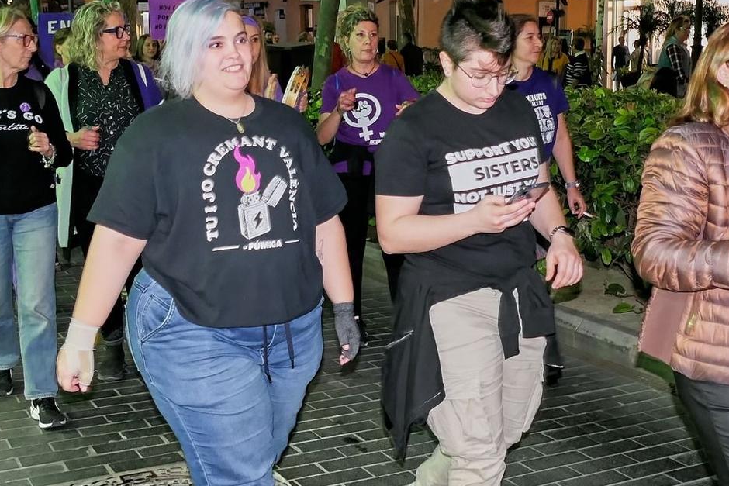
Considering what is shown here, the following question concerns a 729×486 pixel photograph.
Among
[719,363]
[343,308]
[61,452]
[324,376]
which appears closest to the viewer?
[719,363]

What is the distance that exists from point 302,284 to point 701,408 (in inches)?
49.5

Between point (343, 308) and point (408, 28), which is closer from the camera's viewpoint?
point (343, 308)

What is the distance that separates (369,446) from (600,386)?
1640mm

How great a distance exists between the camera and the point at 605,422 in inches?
234

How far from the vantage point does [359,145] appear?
6.97 m

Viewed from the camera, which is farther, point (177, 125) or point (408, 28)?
point (408, 28)

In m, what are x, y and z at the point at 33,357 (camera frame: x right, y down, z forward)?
(-1.75, 0.60, 6.11)

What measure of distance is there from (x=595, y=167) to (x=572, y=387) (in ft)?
6.29

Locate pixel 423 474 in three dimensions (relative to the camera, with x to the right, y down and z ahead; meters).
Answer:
(0.23, 0.87, 4.24)

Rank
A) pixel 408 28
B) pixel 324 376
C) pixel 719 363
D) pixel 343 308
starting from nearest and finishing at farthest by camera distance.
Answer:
pixel 719 363 < pixel 343 308 < pixel 324 376 < pixel 408 28

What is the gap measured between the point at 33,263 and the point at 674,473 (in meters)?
3.46

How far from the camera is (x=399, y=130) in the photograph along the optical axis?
3699mm

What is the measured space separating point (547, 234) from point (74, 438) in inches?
125

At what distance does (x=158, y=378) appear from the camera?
3417mm

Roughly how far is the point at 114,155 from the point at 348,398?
348cm

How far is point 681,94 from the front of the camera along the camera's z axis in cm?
1565

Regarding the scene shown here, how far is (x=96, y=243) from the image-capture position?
3.34 m

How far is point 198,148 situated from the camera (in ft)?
10.8

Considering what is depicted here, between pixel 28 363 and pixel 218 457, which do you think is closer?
pixel 218 457

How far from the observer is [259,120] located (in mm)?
3453

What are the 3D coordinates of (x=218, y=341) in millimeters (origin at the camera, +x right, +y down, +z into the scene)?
(-430, 290, 3367)

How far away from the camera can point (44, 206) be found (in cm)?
608
